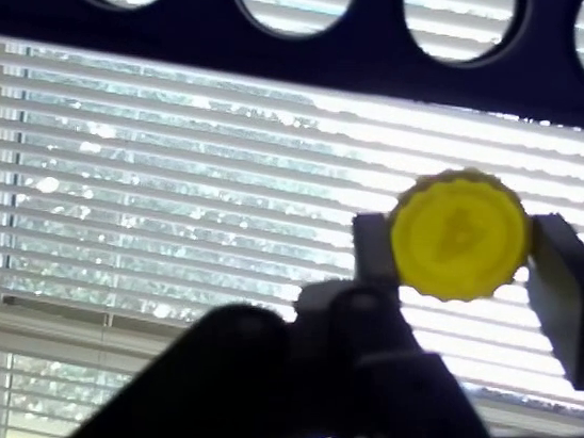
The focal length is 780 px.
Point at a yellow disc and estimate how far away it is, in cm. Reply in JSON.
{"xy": [459, 220], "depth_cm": 16.4}
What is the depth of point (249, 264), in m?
0.772
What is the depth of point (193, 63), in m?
0.159
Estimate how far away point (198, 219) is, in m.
0.766
